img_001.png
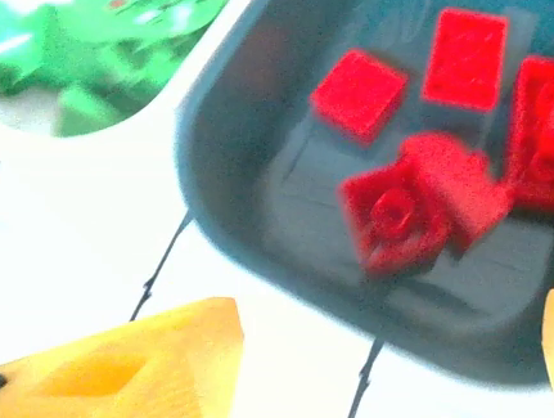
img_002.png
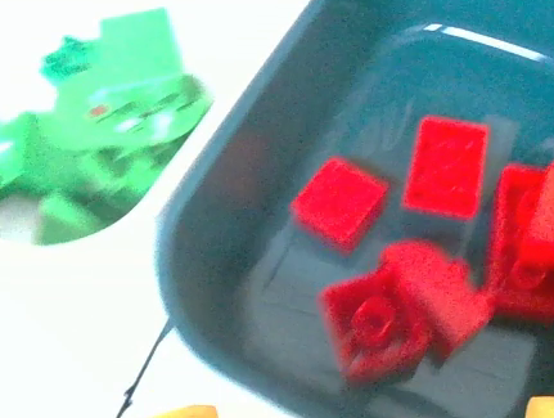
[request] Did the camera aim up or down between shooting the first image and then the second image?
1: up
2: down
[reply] 1
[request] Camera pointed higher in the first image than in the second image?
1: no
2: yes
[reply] 1
